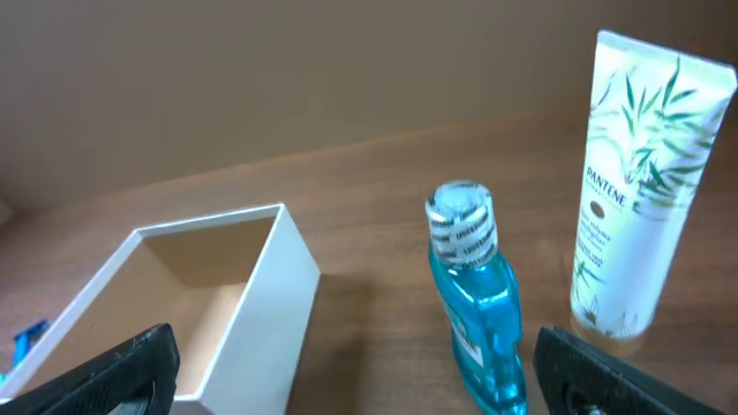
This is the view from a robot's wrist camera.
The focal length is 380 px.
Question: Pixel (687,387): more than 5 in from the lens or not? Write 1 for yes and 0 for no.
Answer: 1

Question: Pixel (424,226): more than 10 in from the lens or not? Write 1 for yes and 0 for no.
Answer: 1

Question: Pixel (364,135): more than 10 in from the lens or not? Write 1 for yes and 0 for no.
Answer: 1

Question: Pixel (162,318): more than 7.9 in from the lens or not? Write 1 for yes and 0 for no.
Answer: 1

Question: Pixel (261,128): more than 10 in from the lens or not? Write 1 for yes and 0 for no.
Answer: 1

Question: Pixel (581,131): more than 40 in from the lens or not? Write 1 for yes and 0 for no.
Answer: 0

